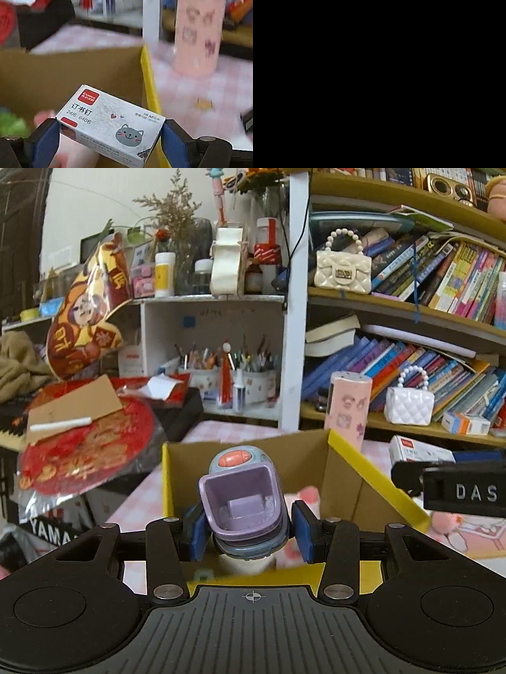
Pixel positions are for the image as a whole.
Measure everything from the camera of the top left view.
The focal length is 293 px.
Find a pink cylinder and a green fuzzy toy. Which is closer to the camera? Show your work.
Pink cylinder: pixel (199, 27), depth ≈ 46.7 cm
Green fuzzy toy: pixel (7, 120), depth ≈ 36.5 cm
Comparison: 36.5 < 46.7
Closer to the camera: green fuzzy toy
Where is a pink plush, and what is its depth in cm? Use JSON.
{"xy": [72, 159], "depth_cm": 29.6}
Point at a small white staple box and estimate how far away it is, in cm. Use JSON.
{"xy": [113, 129], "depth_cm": 13.7}
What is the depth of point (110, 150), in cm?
13.2
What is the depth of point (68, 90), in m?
0.411
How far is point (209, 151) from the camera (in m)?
0.086
